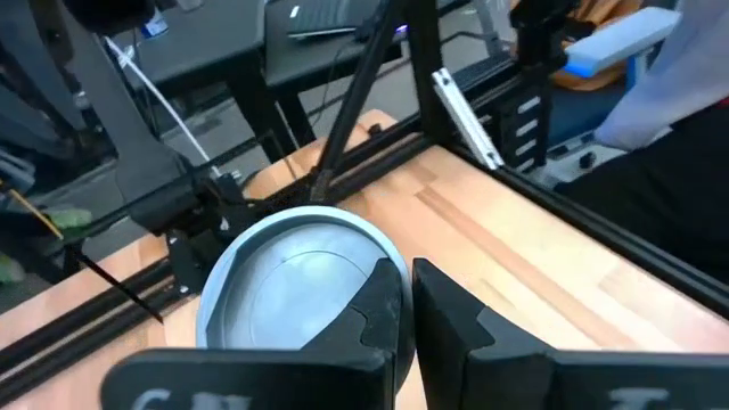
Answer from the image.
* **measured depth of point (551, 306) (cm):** 34.8
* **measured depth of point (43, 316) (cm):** 51.5
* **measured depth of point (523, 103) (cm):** 60.7
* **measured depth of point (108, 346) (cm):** 44.8
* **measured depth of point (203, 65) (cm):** 72.8
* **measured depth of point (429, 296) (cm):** 8.0
